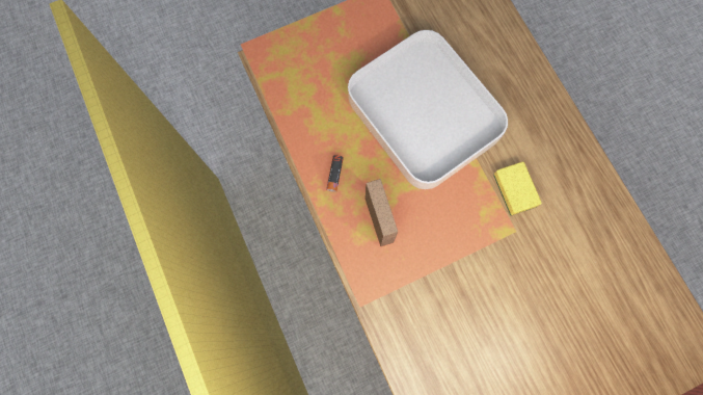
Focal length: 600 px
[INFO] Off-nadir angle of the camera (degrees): 13 degrees
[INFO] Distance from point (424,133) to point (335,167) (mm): 193 mm
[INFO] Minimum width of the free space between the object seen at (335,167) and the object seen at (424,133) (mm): 78 mm
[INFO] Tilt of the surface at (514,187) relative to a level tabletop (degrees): 0 degrees
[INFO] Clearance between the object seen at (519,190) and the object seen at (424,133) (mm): 46 mm
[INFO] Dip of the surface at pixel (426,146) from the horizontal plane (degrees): 0 degrees
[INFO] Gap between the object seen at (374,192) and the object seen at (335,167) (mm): 57 mm
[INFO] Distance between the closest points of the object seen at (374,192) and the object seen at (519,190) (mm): 230 mm
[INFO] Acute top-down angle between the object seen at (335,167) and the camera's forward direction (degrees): 13 degrees
